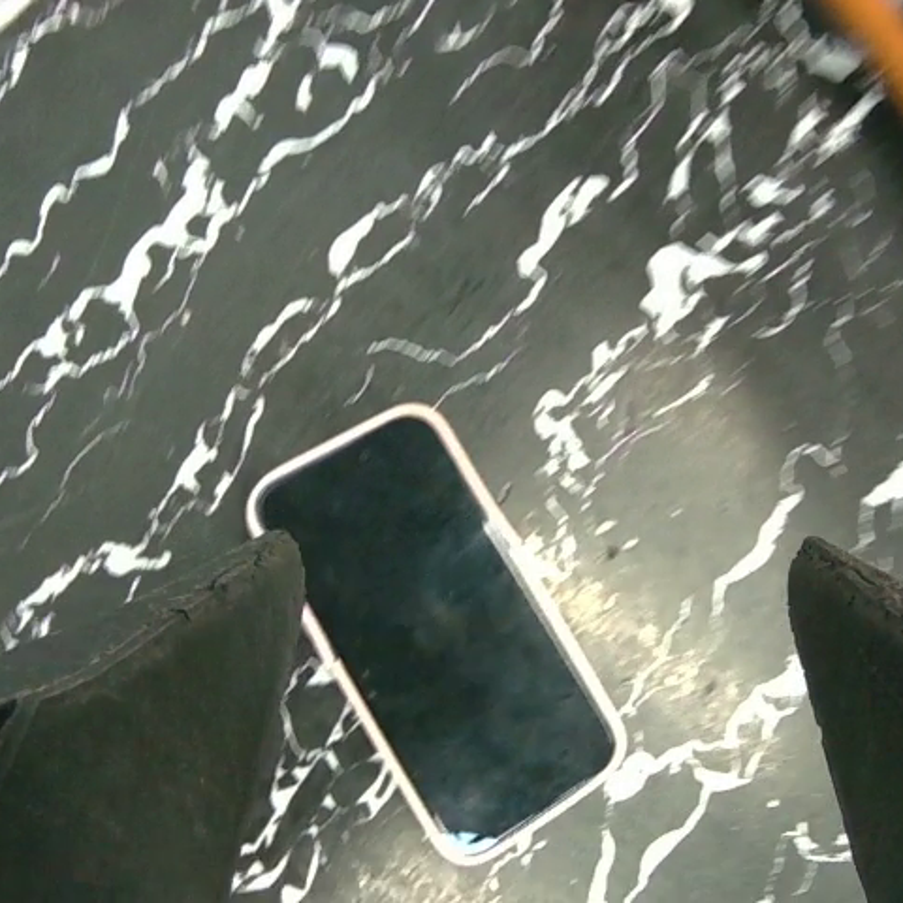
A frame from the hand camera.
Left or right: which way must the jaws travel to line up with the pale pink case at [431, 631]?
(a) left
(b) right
a

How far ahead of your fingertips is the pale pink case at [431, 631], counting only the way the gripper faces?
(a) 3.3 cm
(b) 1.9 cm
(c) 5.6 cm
c

